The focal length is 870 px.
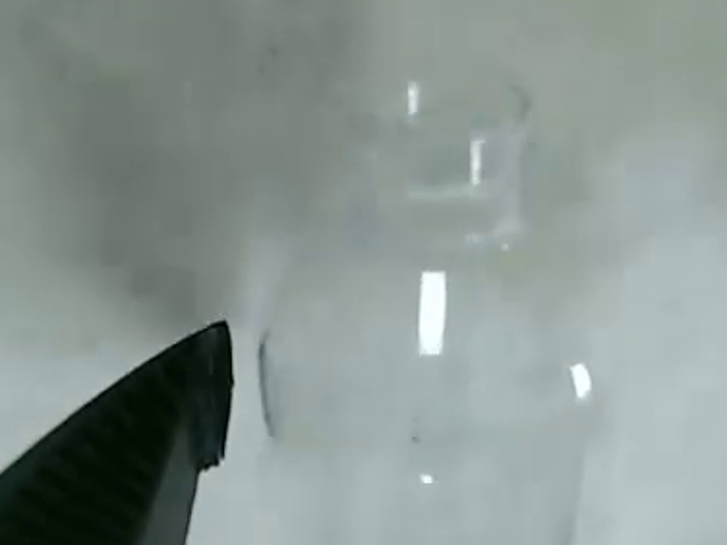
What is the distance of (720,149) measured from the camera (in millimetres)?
128

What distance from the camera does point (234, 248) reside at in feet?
0.40

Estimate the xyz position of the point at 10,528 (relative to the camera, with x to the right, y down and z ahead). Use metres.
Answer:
(-0.037, 0.027, 0.089)

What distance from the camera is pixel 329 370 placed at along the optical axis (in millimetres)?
136

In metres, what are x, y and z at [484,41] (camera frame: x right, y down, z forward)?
(0.016, -0.030, 0.114)

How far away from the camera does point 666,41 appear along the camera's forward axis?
118mm

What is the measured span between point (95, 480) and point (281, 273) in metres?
0.04

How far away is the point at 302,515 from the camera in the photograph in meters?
0.15

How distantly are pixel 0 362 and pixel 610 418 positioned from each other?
0.323 ft

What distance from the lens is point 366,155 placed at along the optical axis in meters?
0.12

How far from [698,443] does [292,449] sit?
0.231ft

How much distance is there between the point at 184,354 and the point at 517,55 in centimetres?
6.2

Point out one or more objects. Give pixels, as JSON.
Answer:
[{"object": "clear bottle", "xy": [430, 441]}]

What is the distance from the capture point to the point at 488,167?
4.93 inches

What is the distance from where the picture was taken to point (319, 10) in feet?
0.36

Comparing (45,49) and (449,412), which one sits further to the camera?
(449,412)
